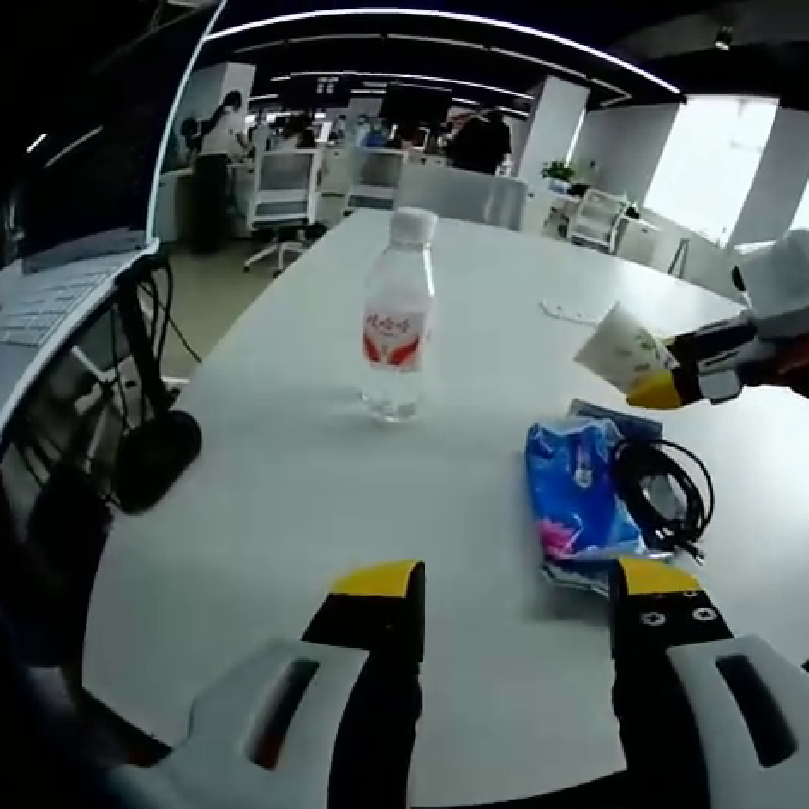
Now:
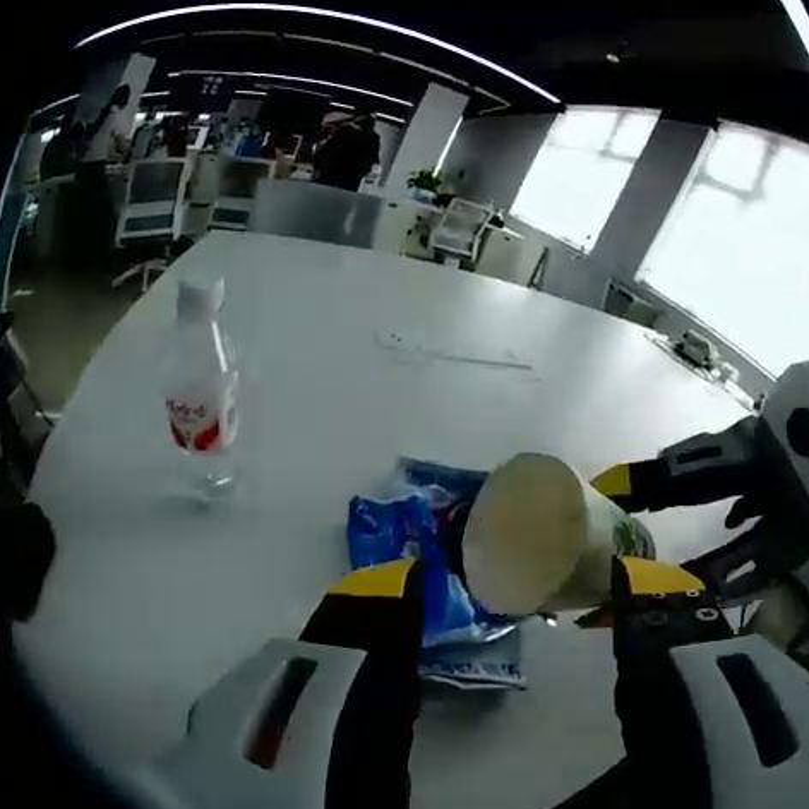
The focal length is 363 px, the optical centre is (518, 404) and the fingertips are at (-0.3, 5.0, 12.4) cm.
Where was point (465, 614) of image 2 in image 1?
[632, 531]
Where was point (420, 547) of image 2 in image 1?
[592, 475]
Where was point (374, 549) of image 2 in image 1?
[550, 473]
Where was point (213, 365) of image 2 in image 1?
[422, 287]
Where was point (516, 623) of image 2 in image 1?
[668, 555]
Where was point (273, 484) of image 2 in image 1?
[451, 413]
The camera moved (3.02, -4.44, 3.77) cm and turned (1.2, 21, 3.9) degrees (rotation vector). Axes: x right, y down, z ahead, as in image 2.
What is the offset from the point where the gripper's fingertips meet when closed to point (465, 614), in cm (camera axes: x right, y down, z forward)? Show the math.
Same point in image 1: (632, 531)
Lens distortion: too large to triangulate
Depth ≈ 19.8 cm
Right of the camera ≈ -3.3 cm
Down from the camera ≈ 13.1 cm
From the fingertips = (right, down, depth) − fingertips = (-3.3, 13.1, 19.8) − (-0.3, 5.0, 12.4) = (-3.0, 8.1, 7.4) cm
Is that point where the fingertips would close? no
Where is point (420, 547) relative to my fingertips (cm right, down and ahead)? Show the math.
Same point in image 1: (592, 475)
Lens distortion: too large to triangulate
Depth ≈ 24.9 cm
Right of the camera ≈ -7.3 cm
Down from the camera ≈ 10.6 cm
From the fingertips = (right, down, depth) − fingertips = (-7.3, 10.6, 24.9) − (-0.3, 5.0, 12.4) = (-7.0, 5.6, 12.5) cm
Is that point where the fingertips would close? no
